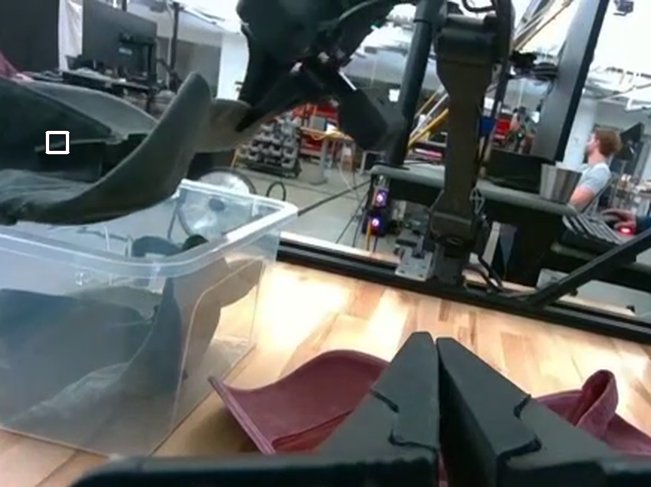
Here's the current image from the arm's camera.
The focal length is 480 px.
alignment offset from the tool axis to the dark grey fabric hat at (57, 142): left 21 cm, up 3 cm
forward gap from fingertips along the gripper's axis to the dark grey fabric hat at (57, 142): 20 cm
